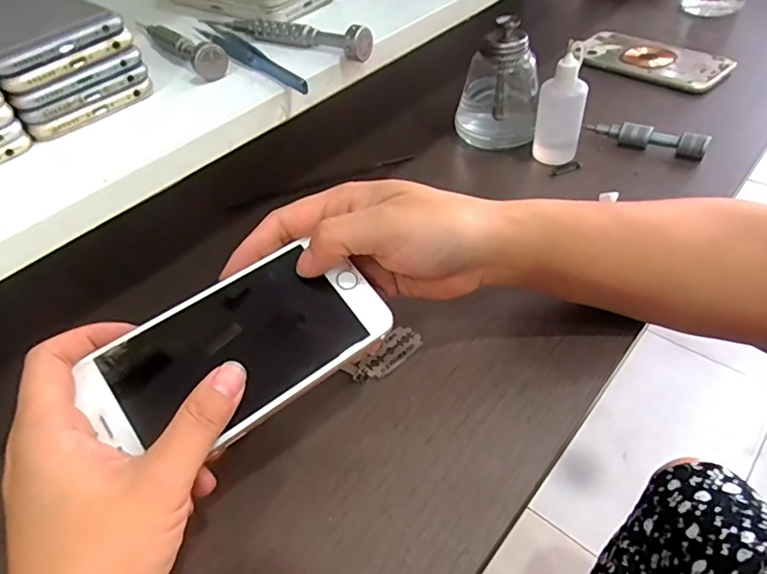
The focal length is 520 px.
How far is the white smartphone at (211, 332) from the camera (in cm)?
23.5
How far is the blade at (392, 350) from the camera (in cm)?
31.5
